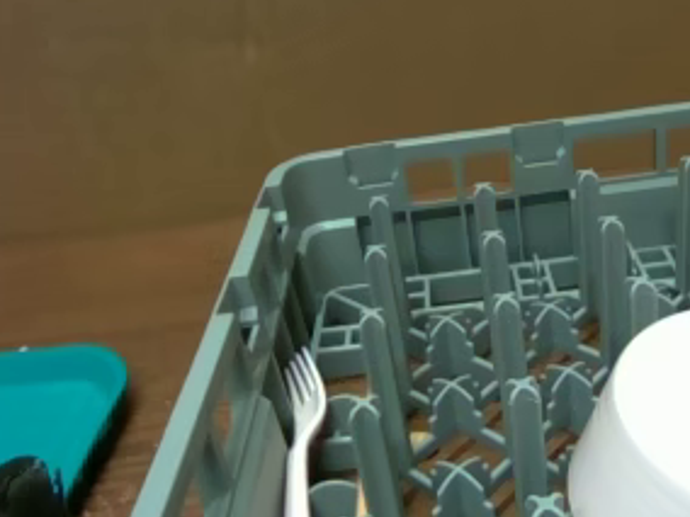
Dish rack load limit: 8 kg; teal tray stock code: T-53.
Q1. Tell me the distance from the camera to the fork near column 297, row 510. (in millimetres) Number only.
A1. 309

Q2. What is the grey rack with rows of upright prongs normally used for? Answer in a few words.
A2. Holding dishes for washing or drying

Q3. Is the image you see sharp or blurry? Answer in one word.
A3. Blurry

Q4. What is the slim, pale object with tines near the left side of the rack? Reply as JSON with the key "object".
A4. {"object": "fork"}

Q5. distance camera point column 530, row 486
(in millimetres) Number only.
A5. 272

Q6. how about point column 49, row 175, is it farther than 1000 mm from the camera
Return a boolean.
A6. false

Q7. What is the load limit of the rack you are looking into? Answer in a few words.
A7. 8 kg

